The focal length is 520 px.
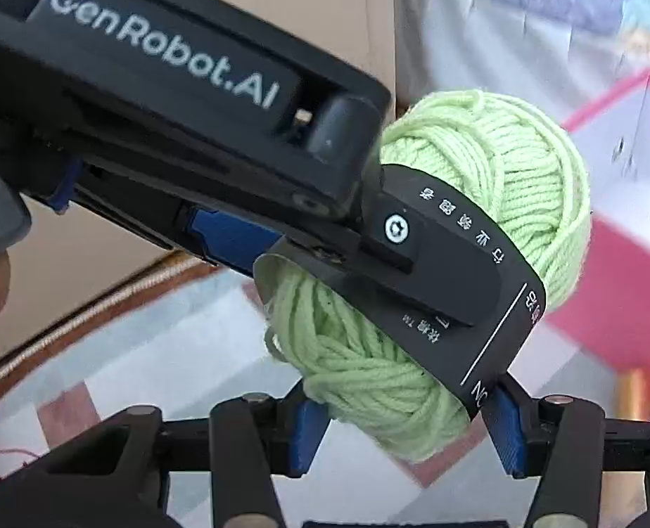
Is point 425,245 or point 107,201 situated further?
point 107,201

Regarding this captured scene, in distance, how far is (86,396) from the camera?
33.4cm

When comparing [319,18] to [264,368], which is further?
[319,18]

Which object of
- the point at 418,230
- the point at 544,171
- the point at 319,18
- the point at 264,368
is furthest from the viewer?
the point at 319,18

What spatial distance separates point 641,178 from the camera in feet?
1.35

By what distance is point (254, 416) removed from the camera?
93 millimetres

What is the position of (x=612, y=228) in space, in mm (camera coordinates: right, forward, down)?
(148, 242, -18)

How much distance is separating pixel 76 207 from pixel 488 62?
0.39 meters

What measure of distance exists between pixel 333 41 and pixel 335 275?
13.99 inches

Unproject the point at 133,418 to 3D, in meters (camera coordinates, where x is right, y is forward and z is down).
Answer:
(-0.035, 0.086, 0.027)

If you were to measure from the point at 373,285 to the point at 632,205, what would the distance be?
15.30 inches

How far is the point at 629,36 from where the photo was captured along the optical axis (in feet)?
1.25

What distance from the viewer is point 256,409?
0.10 m

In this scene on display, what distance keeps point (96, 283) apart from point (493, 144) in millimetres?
354

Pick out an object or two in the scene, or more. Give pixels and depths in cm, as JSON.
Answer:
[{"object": "gold-capped bottle", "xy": [636, 391], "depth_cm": 26.1}]

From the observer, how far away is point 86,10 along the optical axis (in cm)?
5.2

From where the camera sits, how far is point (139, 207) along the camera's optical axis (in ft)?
0.47

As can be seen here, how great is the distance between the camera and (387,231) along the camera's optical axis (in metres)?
0.09
